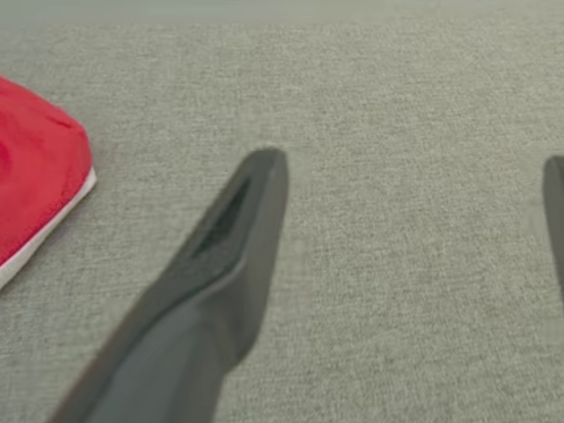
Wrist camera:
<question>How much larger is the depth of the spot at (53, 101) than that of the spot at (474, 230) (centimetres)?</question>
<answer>~6.9 centimeters</answer>
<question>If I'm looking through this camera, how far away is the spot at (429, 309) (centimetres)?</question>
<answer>~20.4 centimeters</answer>
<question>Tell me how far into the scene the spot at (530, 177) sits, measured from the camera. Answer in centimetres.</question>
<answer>~24.3 centimeters</answer>
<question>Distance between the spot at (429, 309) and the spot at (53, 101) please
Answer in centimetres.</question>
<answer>~18.7 centimeters</answer>
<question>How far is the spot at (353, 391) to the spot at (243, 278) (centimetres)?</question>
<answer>~11.6 centimeters</answer>
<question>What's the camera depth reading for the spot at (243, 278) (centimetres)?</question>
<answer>~8.4 centimeters</answer>
